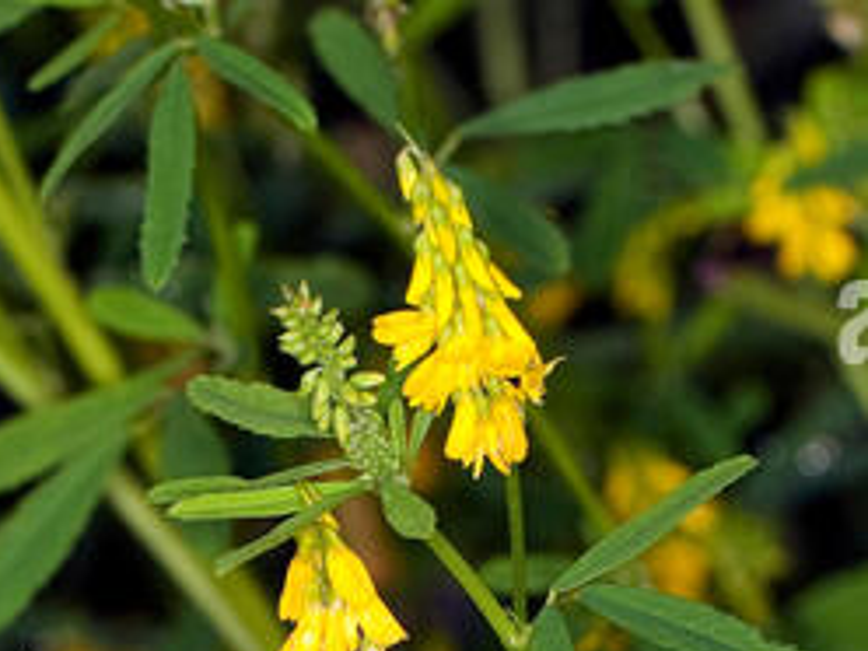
### Estimate the actual length of the small green leaflet @ [593, 99]. Measure in cm. Answer in a sentence.
I'd say 3 centimetres.

### How far away does the small green leaflet @ [593, 99] sit from the point where this was shot (cm)? Tell me briefly.
41 centimetres from the camera.

